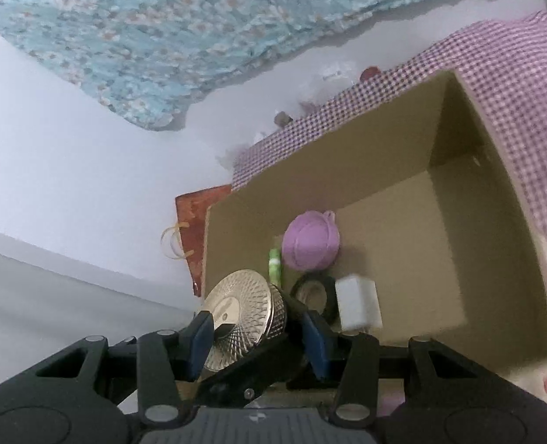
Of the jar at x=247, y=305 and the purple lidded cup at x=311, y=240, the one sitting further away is the purple lidded cup.
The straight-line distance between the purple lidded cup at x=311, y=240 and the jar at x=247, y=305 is 24.2 centimeters.
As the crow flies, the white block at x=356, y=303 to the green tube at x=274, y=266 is 14.9 centimeters.
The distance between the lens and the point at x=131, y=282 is 91.2 centimeters.
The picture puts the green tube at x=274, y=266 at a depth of 40.3 centimeters.
